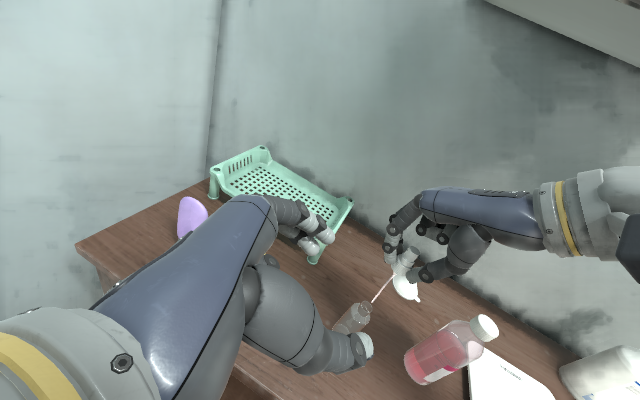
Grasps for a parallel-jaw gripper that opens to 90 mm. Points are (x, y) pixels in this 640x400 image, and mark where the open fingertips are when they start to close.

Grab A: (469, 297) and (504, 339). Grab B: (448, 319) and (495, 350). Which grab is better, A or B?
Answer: B

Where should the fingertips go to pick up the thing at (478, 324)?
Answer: [[457, 317], [486, 354]]

